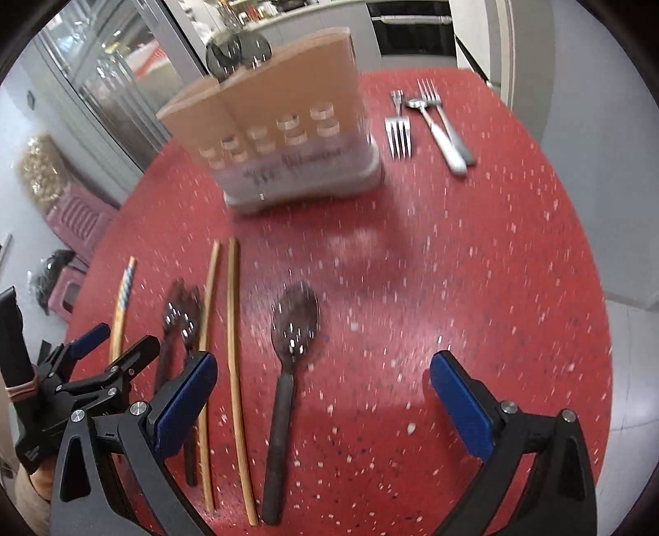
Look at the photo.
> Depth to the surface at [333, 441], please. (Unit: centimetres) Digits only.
12.5
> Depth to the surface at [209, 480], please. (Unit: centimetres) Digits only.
12.6
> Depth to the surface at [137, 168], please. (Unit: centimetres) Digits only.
83.0
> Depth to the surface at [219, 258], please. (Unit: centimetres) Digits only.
22.0
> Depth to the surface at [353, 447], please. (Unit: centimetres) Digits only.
12.0
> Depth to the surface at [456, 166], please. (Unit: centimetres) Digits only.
17.7
